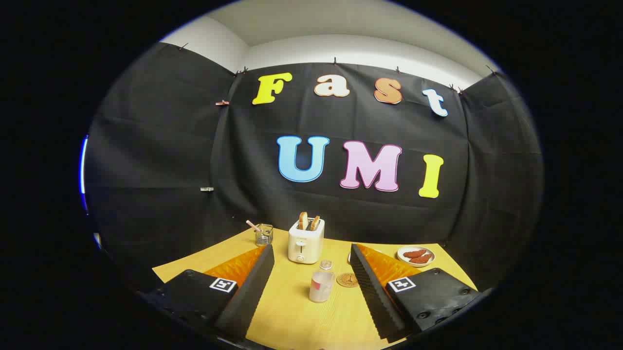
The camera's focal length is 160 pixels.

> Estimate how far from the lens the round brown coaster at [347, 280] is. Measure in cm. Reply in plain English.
44.6 centimeters, roughly.
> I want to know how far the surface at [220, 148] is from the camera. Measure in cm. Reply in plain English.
Approximately 96.5 centimeters.
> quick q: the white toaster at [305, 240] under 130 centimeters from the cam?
yes
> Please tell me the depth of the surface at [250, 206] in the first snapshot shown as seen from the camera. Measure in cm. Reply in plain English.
The depth is 96.3 centimeters.
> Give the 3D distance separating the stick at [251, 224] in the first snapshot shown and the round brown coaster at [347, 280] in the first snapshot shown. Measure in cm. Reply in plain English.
Around 48.7 centimeters, point to point.
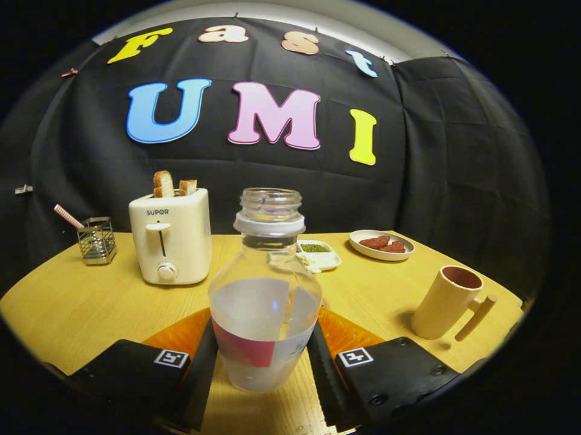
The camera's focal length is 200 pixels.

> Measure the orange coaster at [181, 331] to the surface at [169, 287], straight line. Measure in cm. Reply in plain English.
22.7 centimeters
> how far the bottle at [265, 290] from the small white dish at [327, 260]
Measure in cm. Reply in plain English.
It's about 35.4 centimeters.
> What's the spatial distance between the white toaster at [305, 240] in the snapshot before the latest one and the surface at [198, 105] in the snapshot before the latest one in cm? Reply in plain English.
Somewhere around 113.6 centimeters.
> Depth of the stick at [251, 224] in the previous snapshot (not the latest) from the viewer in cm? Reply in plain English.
Depth: 66.0 centimeters.
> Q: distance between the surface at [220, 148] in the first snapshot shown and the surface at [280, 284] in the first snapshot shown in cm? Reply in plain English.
Approximately 102.7 centimeters.
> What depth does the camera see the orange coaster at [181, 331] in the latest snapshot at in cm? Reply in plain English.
Roughly 8.3 centimeters from the viewpoint.
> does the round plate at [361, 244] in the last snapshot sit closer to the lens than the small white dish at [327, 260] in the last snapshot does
no
